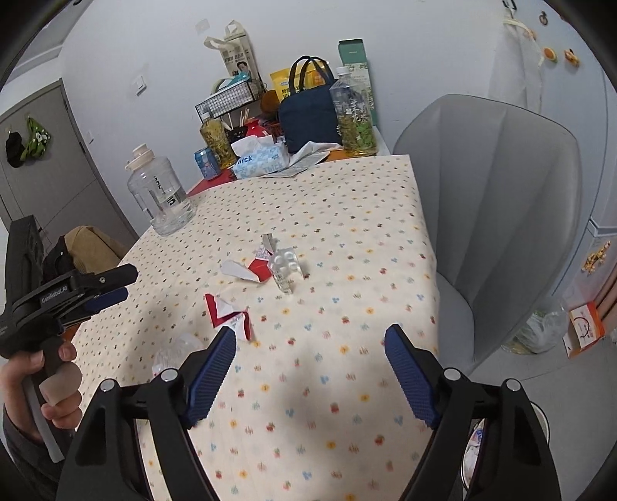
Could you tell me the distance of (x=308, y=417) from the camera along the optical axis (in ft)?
0.55

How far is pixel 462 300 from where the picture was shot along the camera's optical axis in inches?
19.81

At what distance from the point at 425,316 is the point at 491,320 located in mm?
311

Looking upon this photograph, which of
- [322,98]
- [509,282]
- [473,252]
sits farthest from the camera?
[322,98]

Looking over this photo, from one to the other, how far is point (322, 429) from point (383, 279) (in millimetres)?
165

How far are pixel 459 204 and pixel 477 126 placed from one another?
191 millimetres

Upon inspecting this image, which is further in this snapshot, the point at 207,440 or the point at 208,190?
the point at 208,190

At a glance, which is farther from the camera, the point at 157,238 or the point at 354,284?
the point at 157,238

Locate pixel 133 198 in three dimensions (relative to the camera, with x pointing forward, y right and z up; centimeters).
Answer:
(133.0, -127.7, 48.3)

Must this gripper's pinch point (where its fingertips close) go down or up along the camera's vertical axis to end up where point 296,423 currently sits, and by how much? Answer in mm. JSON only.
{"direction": "down", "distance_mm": 95}

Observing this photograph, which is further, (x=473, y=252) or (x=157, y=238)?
(x=157, y=238)

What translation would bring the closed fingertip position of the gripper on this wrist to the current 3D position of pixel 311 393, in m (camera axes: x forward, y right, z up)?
(0.053, 0.002, -0.074)

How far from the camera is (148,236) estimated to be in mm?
552

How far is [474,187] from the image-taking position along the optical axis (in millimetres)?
400

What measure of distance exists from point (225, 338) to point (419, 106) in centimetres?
101.9

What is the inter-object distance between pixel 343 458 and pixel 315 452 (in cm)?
2.3

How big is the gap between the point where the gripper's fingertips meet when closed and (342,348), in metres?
0.09

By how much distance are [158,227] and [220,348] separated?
0.53 m

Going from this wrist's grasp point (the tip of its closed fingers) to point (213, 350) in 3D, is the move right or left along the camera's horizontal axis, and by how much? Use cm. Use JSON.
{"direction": "left", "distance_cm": 4.0}

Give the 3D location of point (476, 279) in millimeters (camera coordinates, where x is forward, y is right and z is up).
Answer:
(451, 391, -36)

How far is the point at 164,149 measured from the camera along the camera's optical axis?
1.03 m

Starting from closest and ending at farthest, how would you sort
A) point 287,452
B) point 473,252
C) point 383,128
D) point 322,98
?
point 287,452 → point 473,252 → point 322,98 → point 383,128

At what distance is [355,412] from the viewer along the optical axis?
160 millimetres

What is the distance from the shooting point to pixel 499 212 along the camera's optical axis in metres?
0.35

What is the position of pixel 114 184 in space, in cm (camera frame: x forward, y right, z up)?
(125.5, -145.7, 59.9)

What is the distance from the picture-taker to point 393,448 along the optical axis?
0.426 ft

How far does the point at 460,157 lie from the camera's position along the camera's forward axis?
0.41 m
